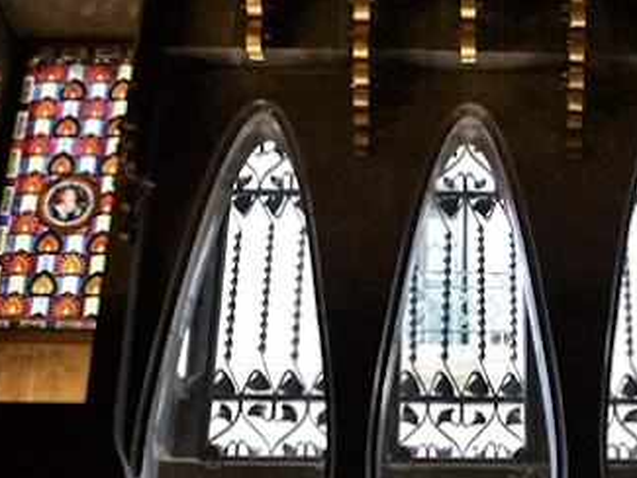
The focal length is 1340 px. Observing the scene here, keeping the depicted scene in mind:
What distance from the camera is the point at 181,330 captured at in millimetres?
7479

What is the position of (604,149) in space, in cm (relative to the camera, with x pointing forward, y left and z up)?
(745, -160, 51)

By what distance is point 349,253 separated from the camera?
24.2 feet

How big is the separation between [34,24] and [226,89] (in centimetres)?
139

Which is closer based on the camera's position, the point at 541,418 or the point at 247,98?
the point at 247,98

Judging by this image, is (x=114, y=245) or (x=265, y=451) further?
(x=265, y=451)

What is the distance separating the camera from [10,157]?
813cm

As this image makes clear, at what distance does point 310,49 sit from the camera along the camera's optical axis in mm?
7607

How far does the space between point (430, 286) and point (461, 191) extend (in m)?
0.89

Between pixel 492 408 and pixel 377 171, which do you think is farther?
pixel 492 408

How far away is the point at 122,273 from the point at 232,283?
358 centimetres

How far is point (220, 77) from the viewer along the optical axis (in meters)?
7.78

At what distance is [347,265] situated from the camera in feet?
24.1

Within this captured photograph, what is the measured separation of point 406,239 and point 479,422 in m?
3.18

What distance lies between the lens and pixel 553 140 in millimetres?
7486

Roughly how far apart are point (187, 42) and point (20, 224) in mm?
1419

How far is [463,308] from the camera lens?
10566mm

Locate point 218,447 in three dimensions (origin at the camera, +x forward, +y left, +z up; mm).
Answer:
(10117, 732, -1548)

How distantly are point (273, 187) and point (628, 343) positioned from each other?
3.13 metres

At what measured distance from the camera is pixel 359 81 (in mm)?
7400

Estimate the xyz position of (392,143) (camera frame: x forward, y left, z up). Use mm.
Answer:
(7567, -418, 534)
